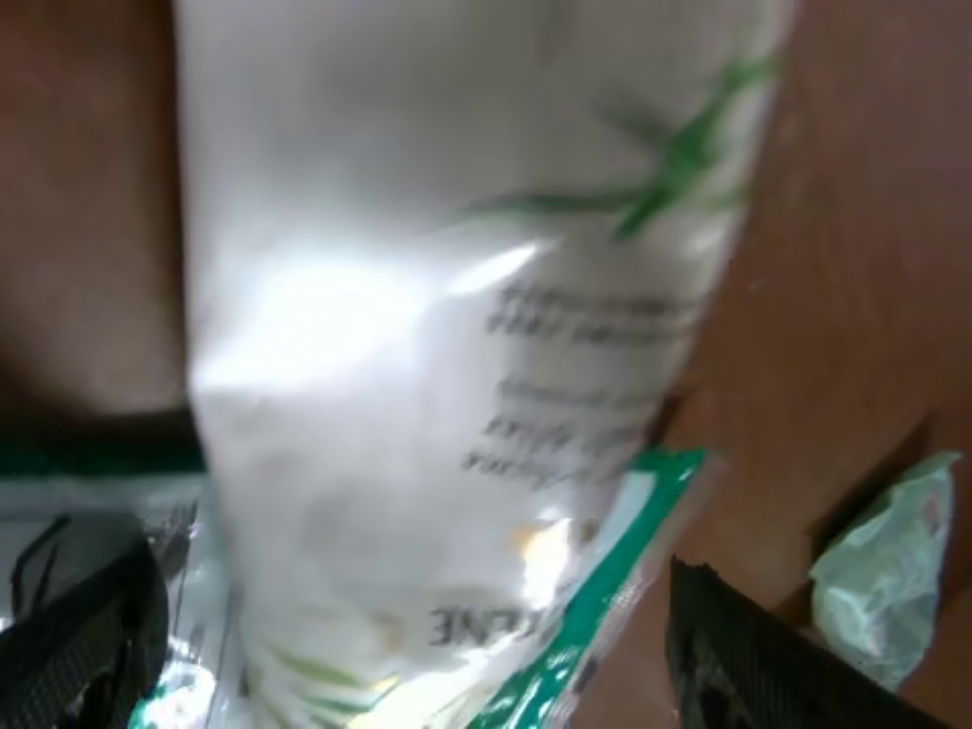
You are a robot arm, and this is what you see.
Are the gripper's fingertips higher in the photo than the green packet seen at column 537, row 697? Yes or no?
Yes.

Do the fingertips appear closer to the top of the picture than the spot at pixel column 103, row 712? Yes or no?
Yes.

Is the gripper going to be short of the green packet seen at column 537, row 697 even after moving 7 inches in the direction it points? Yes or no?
no

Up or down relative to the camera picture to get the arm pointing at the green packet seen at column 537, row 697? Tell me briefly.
Move the hand down.

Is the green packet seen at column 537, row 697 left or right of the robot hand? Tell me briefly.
Right, no doubt.

